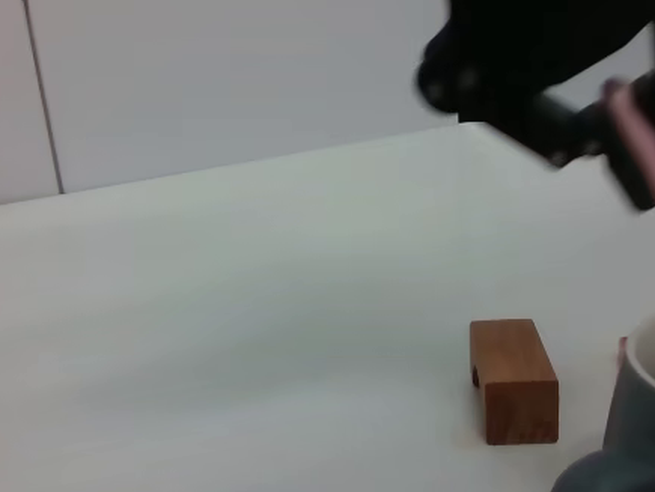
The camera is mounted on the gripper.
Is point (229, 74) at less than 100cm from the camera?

yes

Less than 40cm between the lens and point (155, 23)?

no

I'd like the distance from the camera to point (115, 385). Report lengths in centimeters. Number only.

44.5

